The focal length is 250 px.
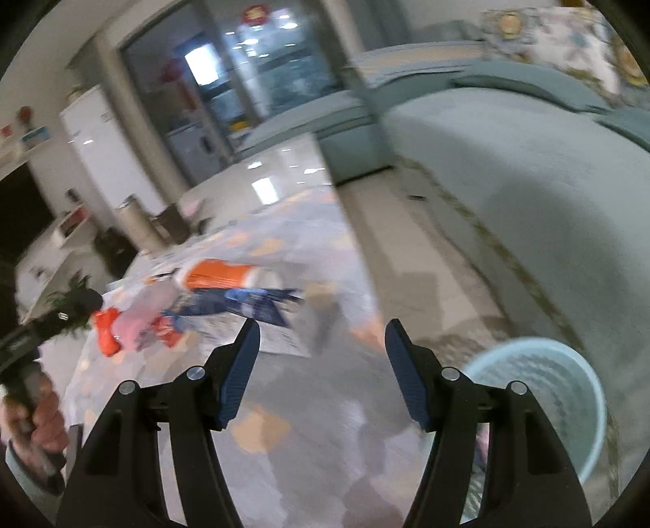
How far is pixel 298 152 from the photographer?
29.66 inches

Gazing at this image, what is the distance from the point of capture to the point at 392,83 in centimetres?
77.0

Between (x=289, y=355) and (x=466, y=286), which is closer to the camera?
(x=289, y=355)

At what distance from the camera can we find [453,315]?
59.3 cm

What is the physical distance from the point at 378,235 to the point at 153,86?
12.238 ft

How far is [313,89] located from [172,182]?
165.8 centimetres

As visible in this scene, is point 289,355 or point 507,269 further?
point 507,269

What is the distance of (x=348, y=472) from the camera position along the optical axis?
12.8 centimetres

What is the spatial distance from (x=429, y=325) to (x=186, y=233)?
0.670m

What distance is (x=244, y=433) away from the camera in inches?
6.83

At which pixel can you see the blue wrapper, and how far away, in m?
(243, 306), 0.198 m

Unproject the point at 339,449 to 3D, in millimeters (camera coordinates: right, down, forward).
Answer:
(10, 133, 144)

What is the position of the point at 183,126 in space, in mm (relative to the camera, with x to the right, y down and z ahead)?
(-1842, -1791, 2505)

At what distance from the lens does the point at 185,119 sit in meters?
2.734

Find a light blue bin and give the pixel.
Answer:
[544,390]

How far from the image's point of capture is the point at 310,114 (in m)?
1.142

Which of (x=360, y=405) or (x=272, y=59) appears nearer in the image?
(x=360, y=405)

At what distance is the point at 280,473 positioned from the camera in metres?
0.139

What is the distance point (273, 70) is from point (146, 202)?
170.6 cm
